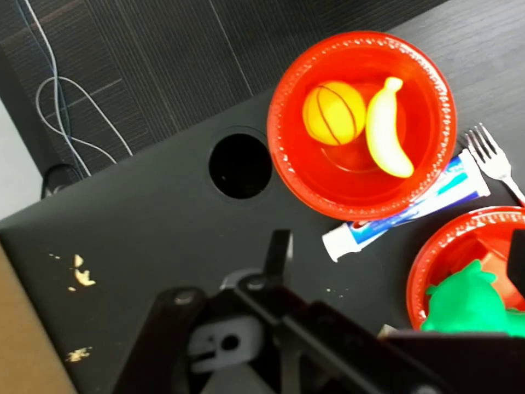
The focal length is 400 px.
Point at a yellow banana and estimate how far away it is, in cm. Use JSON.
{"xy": [387, 131], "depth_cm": 37.3}
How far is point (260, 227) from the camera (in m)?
0.445
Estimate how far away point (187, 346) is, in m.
0.092
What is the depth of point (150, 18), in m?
1.135
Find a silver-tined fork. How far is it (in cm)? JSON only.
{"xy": [493, 162], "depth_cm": 40.7}
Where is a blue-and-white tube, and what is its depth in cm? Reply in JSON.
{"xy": [448, 191], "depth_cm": 40.4}
